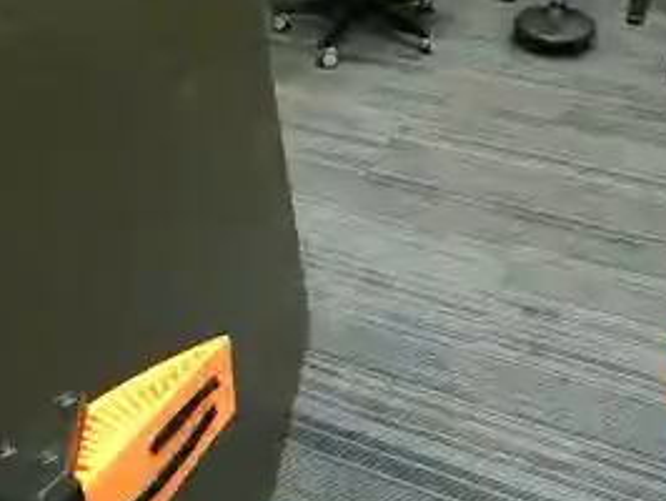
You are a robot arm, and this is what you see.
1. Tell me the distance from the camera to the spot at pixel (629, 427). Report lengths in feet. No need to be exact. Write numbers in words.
three feet
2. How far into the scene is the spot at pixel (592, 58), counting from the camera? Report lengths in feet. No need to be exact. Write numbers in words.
seven feet
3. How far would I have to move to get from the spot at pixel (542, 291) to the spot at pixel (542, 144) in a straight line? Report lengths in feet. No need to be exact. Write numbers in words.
two feet
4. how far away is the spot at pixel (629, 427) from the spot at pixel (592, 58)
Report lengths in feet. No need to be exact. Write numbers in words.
five feet
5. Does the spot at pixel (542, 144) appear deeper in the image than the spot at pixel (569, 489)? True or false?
true
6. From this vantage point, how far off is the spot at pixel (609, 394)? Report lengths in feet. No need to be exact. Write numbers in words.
four feet
